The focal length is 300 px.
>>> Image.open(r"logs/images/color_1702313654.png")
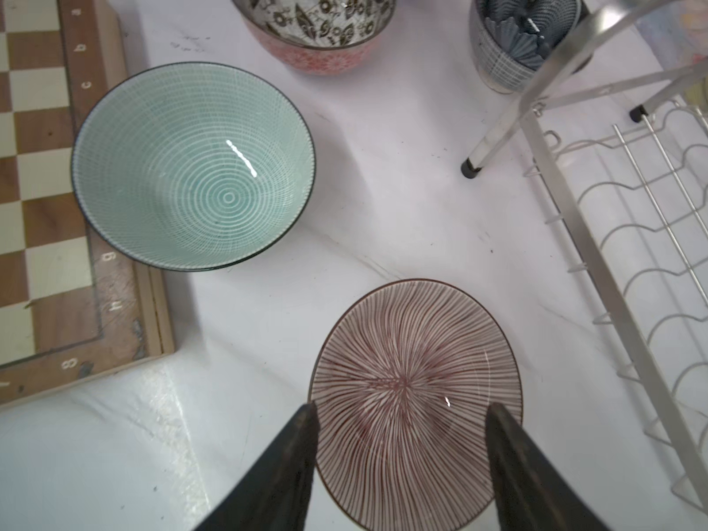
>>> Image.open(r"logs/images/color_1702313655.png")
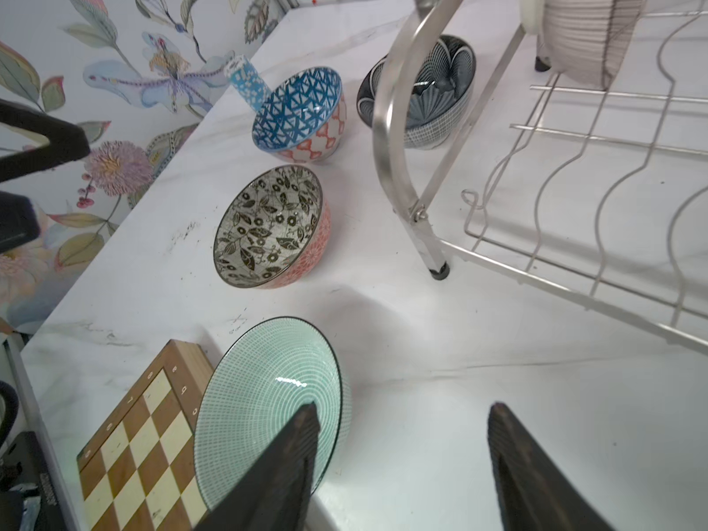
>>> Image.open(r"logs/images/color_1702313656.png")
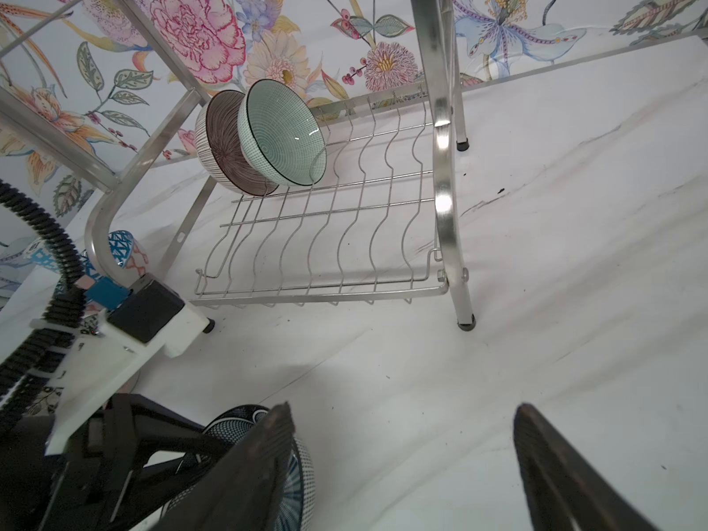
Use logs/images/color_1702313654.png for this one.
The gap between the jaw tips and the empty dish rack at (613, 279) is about 14.2 cm.
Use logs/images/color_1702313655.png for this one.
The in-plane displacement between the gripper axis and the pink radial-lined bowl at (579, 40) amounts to 10.5 cm to the right and 11.2 cm up.
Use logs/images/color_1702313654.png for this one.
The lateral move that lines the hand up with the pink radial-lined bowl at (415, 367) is 1.3 cm to the right.
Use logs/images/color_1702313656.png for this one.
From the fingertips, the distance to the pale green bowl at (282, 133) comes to 36.8 cm.
